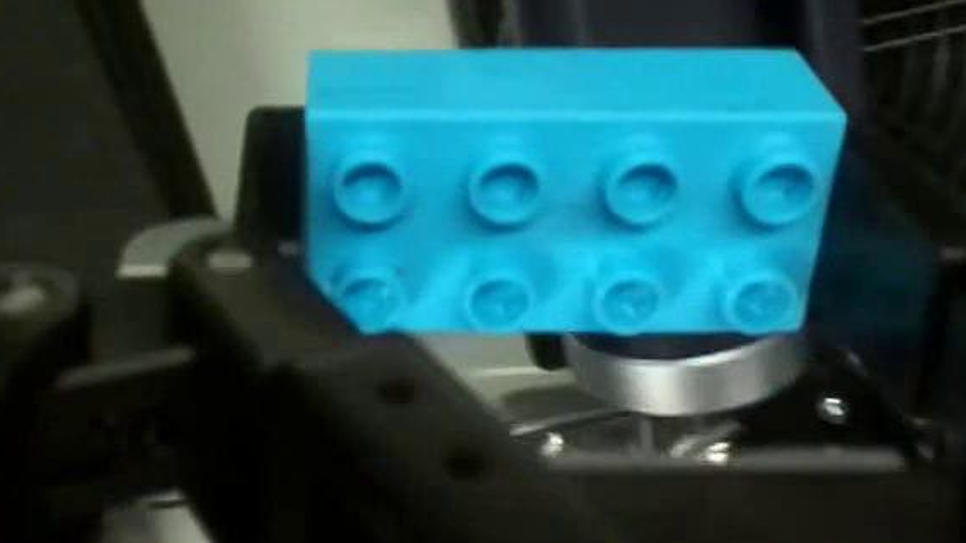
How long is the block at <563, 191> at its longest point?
A ruler laid along the block at <563, 191> would read about 6.2 centimeters.
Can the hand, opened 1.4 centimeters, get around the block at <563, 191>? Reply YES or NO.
NO.
